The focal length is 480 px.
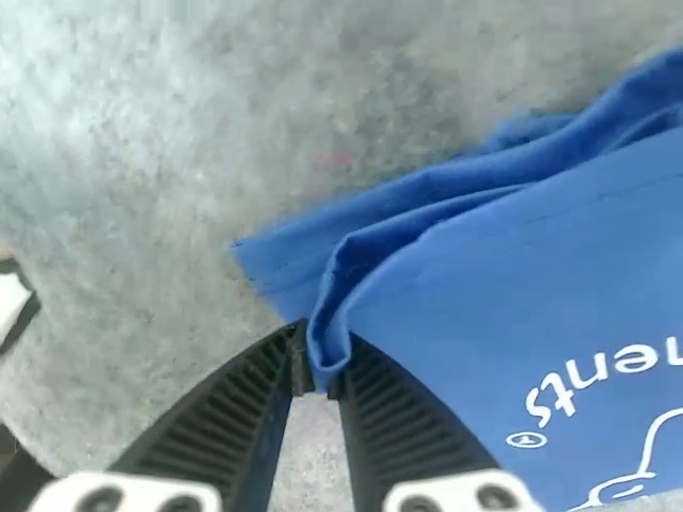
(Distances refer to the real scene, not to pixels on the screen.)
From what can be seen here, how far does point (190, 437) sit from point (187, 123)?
0.314 feet

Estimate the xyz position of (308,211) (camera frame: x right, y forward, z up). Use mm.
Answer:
(-14, 158, 15)

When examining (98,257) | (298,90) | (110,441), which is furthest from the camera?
(110,441)

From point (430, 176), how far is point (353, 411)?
0.072 meters

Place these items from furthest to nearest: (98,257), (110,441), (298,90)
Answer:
(110,441) → (98,257) → (298,90)

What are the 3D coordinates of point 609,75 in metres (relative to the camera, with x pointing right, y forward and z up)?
(0.073, 0.136, 0.051)

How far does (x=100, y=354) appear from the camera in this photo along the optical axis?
0.595 feet

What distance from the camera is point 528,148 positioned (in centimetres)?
13.2

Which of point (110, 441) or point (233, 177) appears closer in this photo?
point (233, 177)

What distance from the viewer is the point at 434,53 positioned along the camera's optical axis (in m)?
0.135

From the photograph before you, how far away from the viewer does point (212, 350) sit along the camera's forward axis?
190 millimetres

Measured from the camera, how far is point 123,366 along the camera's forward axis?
186mm

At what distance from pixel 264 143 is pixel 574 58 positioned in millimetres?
92

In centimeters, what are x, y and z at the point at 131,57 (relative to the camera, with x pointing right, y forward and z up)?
(-6.2, 13.6, 5.6)

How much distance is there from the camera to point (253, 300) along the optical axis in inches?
7.04

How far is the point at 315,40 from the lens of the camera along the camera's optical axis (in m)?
0.134

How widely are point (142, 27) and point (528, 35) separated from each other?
0.106 meters

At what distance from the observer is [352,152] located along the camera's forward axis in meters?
0.150

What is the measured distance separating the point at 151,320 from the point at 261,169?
0.074 meters

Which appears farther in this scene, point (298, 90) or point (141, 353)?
point (141, 353)

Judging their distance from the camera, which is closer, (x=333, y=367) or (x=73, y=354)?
(x=333, y=367)

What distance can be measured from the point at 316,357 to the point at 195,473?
0.148ft

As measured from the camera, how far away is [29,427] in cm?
20.0
